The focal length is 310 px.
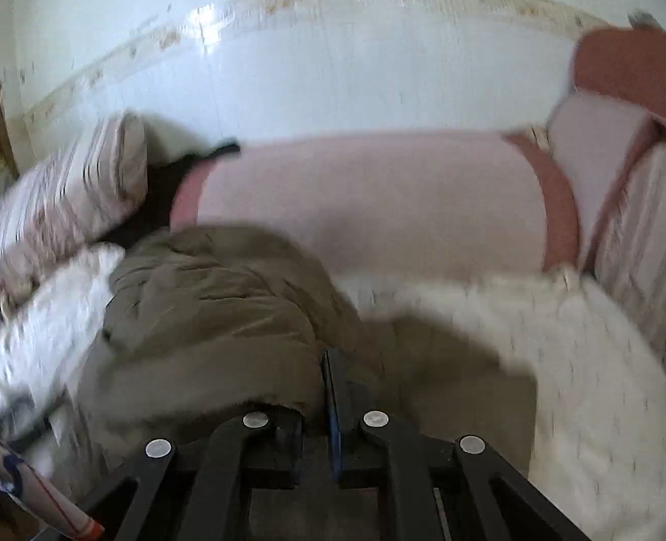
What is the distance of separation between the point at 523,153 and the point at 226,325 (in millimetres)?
640

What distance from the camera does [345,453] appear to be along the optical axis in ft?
0.216

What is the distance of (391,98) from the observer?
2.078 ft

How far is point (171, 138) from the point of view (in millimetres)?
720

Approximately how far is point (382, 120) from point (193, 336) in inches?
27.50

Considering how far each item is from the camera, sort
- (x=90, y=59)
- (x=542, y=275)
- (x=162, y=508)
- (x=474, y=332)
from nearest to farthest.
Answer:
(x=162, y=508) < (x=474, y=332) < (x=542, y=275) < (x=90, y=59)

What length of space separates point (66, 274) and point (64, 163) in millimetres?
271

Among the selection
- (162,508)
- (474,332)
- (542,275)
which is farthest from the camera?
(542,275)

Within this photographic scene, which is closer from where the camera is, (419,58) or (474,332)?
(474,332)

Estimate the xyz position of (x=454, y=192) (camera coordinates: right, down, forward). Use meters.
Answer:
(0.199, -0.127, 0.476)

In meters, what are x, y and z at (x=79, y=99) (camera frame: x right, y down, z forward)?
(-0.796, -0.562, 0.640)

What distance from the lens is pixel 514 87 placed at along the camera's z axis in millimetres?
565

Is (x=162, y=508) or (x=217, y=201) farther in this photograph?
(x=217, y=201)

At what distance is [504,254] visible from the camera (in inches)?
18.62

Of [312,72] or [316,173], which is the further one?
[312,72]

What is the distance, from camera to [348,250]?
1.638ft

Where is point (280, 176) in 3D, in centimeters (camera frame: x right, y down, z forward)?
(-9.1, -16.5, 52.7)

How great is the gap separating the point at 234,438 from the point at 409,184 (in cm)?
48.1

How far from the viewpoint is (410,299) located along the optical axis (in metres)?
0.482

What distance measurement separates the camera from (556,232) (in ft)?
1.491

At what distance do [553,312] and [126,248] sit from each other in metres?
0.860

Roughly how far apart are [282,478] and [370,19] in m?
0.774

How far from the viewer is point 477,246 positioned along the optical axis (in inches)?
18.74
